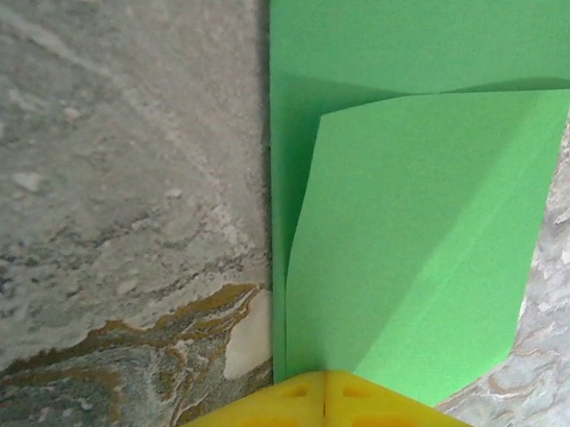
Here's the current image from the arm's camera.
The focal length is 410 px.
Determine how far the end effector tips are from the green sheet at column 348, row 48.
7.2 cm.
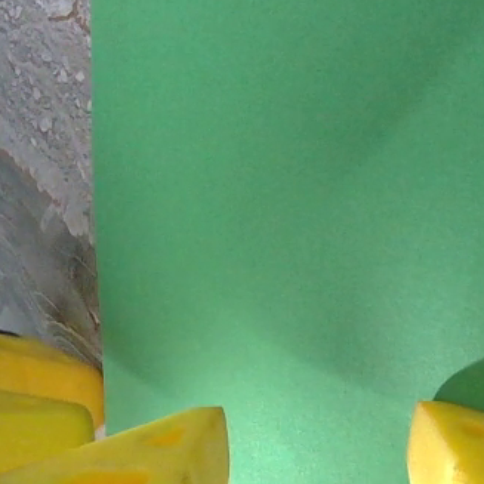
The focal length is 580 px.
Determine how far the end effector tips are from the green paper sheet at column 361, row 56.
5.9 cm.
